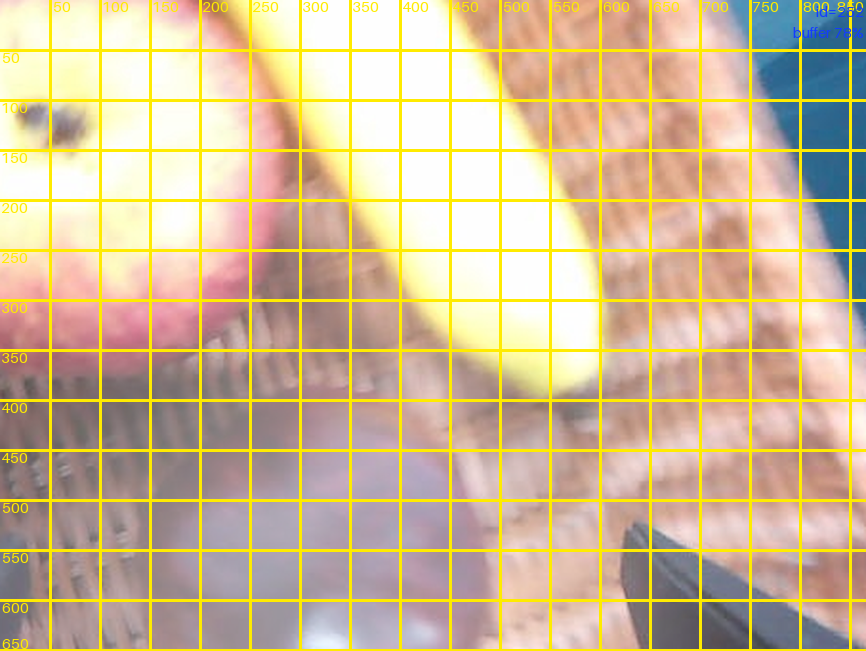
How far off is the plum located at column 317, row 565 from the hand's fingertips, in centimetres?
It's 0.5 cm.
